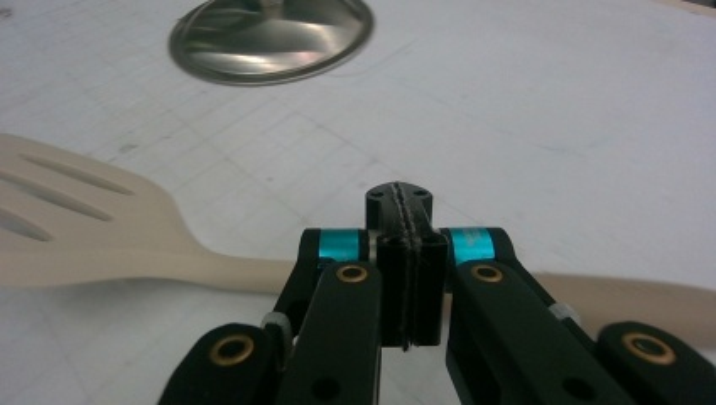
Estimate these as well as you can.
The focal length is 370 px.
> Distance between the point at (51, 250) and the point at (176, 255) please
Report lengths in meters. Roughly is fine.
0.04 meters or so.
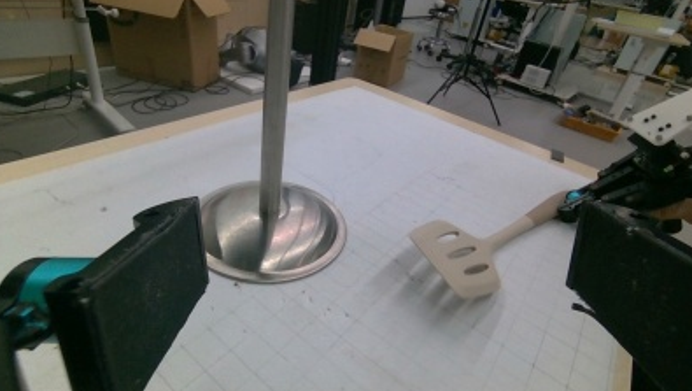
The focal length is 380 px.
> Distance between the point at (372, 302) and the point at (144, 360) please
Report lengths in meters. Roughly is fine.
0.25 meters or so.
